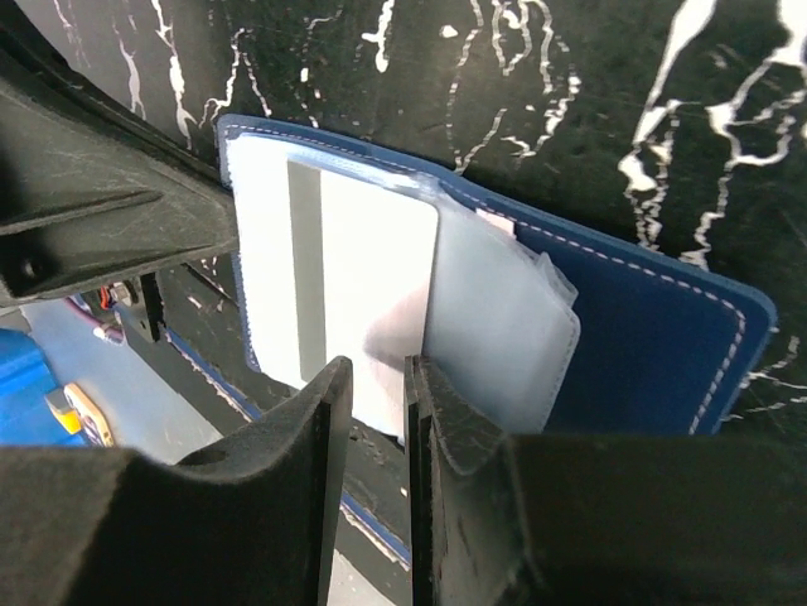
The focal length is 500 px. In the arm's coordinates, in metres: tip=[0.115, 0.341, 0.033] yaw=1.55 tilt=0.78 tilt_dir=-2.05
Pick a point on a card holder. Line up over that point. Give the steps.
Card holder: pixel (673, 333)
Where the gripper would land: (399, 348)
Gap right in the picture ≈ 0.070 m
Gap up in the picture ≈ 0.034 m
Picture right, in the arm's axes = (cos(yaw), sin(yaw)) = (cos(1.55), sin(1.55)) = (0.021, 1.000)
Picture up, in the arm's axes = (-sin(yaw), cos(yaw)) = (-1.000, 0.021)
Move = gap right * picture right + gap up * picture up = 0.070 * (0.021, 1.000) + 0.034 * (-1.000, 0.021) = (-0.033, 0.071) m
Goal = tip + move = (0.115, 0.341) + (-0.033, 0.071) = (0.082, 0.412) m
Distance to move = sqrt((-0.033)^2 + 0.071^2) = 0.078 m
Already lined up (within 0.02 m)? 0.078 >= 0.02, so no
